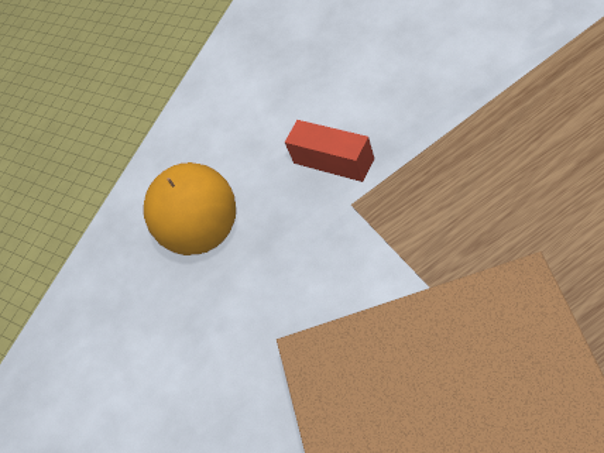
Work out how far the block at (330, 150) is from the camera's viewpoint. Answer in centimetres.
61.2 cm
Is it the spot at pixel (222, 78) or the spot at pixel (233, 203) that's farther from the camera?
the spot at pixel (222, 78)
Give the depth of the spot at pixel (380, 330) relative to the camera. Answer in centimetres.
50.0 cm
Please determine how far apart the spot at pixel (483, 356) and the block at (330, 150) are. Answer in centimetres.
21.8 cm
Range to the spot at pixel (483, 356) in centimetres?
47.5 cm
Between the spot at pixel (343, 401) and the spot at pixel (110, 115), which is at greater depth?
the spot at pixel (110, 115)
